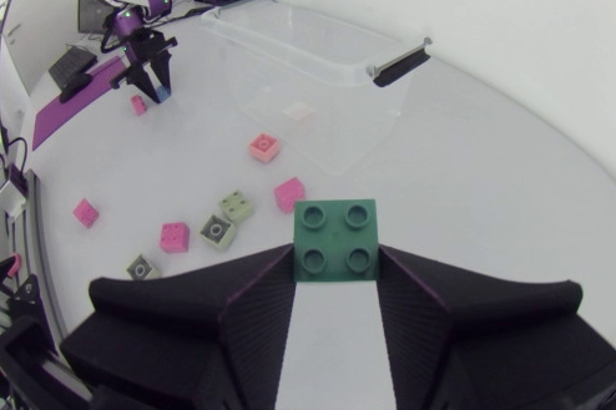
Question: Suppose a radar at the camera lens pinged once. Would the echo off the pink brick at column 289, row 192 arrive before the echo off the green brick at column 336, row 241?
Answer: No

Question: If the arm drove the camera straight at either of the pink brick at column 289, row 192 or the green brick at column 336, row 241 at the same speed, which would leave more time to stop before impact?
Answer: The pink brick

